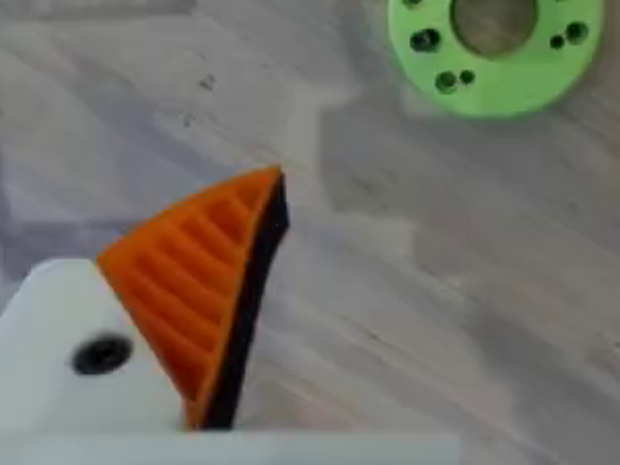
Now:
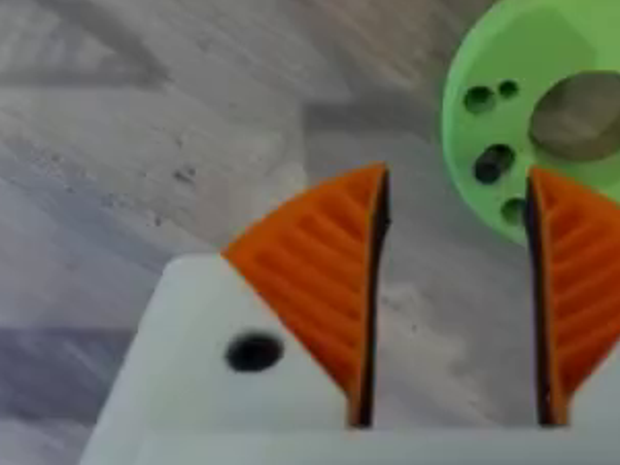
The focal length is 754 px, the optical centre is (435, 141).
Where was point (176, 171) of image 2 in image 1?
[201, 81]
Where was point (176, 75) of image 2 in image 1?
[200, 3]
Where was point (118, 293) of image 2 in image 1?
[155, 187]
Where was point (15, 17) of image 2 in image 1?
out of view
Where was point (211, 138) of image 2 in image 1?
[226, 52]
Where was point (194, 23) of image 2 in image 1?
out of view
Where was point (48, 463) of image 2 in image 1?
hidden
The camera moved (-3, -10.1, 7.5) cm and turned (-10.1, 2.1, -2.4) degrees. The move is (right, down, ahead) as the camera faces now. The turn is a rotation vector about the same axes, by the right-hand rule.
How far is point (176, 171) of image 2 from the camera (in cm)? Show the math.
Match in image 1: (201, 81)
Lens distortion: small
With the camera's turn undone = (201, 81) rotated by (10.1, -2.1, 2.4) degrees = (168, -69)
Parallax in y = -69 - 171 = -240 px
Pixels from centre = -69 - 141 = -210 px
Depth = (focal length × move down - pixels from centre × move ahead) / parallax = (754 × (-10.1) - (-210) × 7.5) / (-240) = (-7615.4 - (-1575)) / (-240) = -6040.4 / (-240) = 25.2 cm
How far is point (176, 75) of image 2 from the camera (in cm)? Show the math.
Match in image 1: (200, 3)
Lens distortion: small
With the camera's turn undone = (200, 3) rotated by (10.1, -2.1, 2.4) degrees = (166, -154)
Parallax in y = -154 - 75 = -229 px
Pixels from centre = -154 - 141 = -295 px
Depth = (focal length × move down - pixels from centre × move ahead) / parallax = (754 × (-10.1) - (-295) × 7.5) / (-229) = (-7615.4 - (-2212.5)) / (-229) = -5402.9 / (-229) = 23.6 cm
